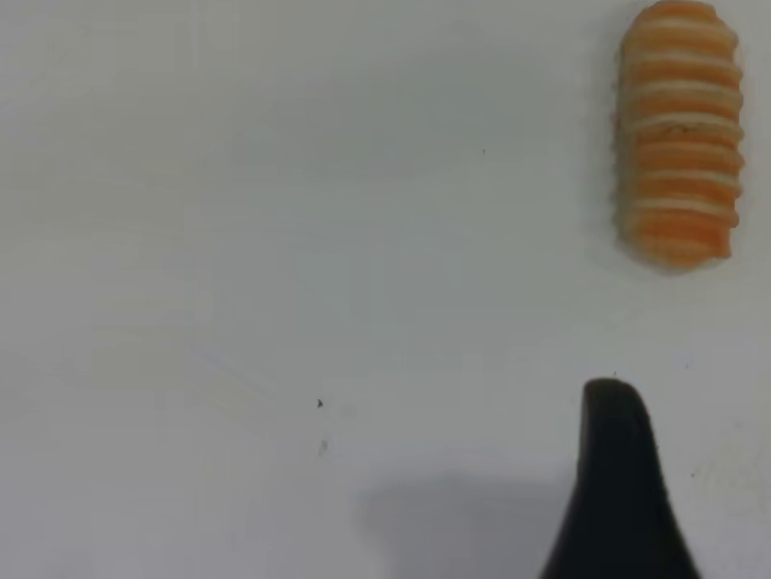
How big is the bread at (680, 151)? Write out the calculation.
True span ≈ 15.0 cm
Endpoints: (676, 0), (684, 267)
Span in the image = sqrt((684 - 676)^2 + (267 - 0)^2) = 267 px
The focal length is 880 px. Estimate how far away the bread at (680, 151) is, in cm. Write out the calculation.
Depth = focal length * true span / span in the image = 880 * 15.0 / 267 = 49.4 cm
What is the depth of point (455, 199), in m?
0.496
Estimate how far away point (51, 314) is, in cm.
48.4
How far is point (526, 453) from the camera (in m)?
0.453
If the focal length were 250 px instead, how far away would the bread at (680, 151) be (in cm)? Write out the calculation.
Depth = focal length * true span / span in the image = 250 * 15.0 / 267 = 14.0 cm
